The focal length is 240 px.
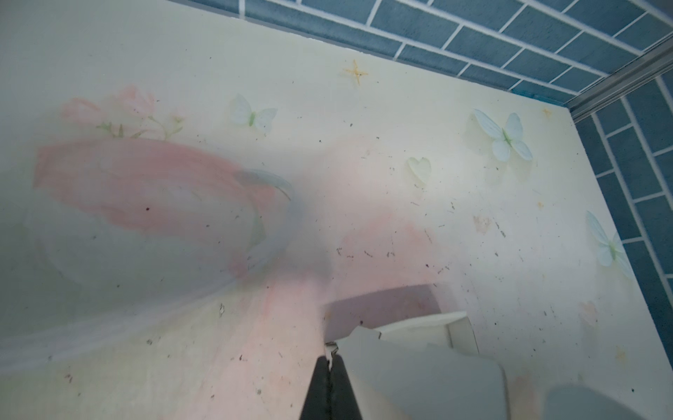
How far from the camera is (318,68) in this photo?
0.919 ft

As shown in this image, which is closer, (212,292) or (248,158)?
(212,292)

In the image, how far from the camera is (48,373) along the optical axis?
0.472ft

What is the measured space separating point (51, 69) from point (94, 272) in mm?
162

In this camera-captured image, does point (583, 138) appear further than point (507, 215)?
Yes

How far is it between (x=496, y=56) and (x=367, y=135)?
286mm

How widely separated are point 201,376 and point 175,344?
0.091 ft

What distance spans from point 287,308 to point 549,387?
30.8cm

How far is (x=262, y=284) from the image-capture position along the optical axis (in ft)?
0.65

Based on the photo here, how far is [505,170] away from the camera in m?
0.34

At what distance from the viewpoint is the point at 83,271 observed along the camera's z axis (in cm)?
16.2

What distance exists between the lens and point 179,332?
0.17m

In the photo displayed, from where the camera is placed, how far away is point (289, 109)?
0.25 meters

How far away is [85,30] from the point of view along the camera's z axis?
0.21 metres

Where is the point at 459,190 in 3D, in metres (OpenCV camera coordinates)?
(0.169, -0.046, 0.301)

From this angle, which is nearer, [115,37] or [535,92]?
[115,37]

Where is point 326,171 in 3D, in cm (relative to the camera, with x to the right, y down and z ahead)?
(-0.2, -5.6, 24.5)
